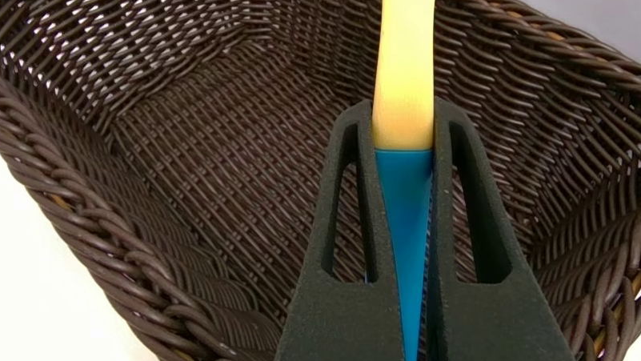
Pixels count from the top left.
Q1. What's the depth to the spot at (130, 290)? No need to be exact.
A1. About 15 cm

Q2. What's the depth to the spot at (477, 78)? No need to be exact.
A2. About 24 cm

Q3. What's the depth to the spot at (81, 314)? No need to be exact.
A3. About 25 cm

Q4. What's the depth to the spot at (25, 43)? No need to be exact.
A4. About 26 cm

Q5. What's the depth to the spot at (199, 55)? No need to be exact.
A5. About 33 cm

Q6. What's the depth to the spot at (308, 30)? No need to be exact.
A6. About 32 cm

